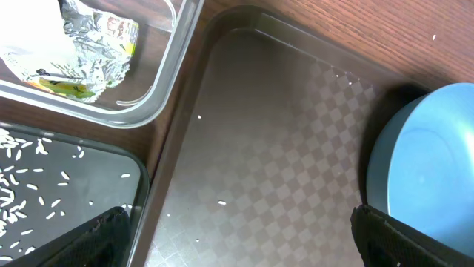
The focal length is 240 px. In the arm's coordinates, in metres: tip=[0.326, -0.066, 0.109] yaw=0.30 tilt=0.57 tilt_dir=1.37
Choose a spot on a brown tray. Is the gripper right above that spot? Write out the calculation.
Brown tray: at (277, 125)
Going straight down, the gripper lands at: (197, 178)
Error right in the image ~ 0.073 m
Error up in the image ~ 0.047 m
Image right, in the arm's axes = (cos(yaw), sin(yaw)) = (cos(0.30), sin(0.30)) = (0.955, 0.296)
Image up, in the arm's axes = (-sin(yaw), cos(yaw)) = (-0.296, 0.955)
Move = error right * image right + error up * image up = 0.073 * (0.955, 0.296) + 0.047 * (-0.296, 0.955) = (0.056, 0.066) m
Goal = tip + move = (0.326, -0.066) + (0.056, 0.066) = (0.382, 0.000) m
Length of the move = sqrt(0.056**2 + 0.066**2) = 0.087 m
Lined up (within 0.02 m)? 0.087 >= 0.02, so no
